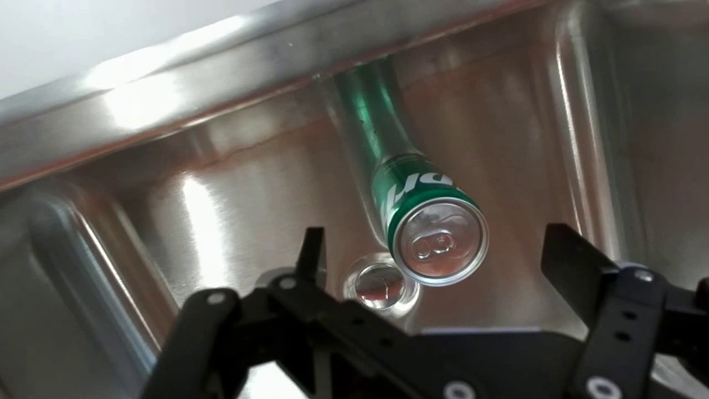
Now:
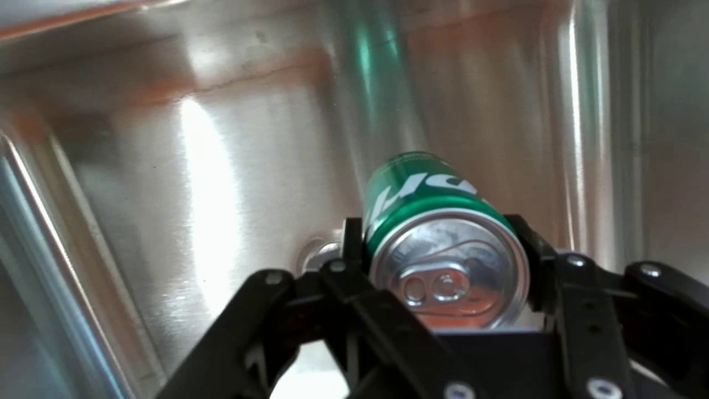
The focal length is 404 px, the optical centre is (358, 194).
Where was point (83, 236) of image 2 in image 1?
[150, 291]
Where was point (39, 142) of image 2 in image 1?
[103, 214]
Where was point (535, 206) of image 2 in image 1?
[545, 209]
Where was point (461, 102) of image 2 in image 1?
[471, 130]
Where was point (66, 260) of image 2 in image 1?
[138, 315]
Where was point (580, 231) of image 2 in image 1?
[586, 225]
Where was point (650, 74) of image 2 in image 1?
[628, 92]
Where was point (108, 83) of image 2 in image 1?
[162, 154]
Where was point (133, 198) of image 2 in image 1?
[191, 250]
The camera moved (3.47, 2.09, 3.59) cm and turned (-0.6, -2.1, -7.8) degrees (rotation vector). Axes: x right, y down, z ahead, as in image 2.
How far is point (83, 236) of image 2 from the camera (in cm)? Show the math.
In image 1: (150, 291)
Lens distortion: small
With the camera's turn undone = (150, 291) rotated by (0.6, 2.1, 7.8) degrees = (158, 257)
Disparity in x = 158 − 83 = 75 px
Pixels from centre = 158 − 358 = -200 px
Depth = (focal length × move right − pixels from centre × move ahead) ÷ disparity = (404 × 3.47 − (-200) × 3.59) ÷ 75 = (1401.88 − (-718)) ÷ 75 = 2119.88 ÷ 75 = 28.3 cm
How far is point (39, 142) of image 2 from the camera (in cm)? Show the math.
In image 1: (103, 214)
Lens distortion: small
With the camera's turn undone = (103, 214) rotated by (0.6, 2.1, 7.8) degrees = (123, 176)
Disparity in x = 123 − 39 = 84 px
Pixels from centre = 123 − 358 = -235 px
Depth = (focal length × move right − pixels from centre × move ahead) ÷ disparity = (404 × 3.47 − (-235) × 3.59) ÷ 84 = (1401.88 − (-843.65)) ÷ 84 = 2245.53 ÷ 84 = 26.7 cm
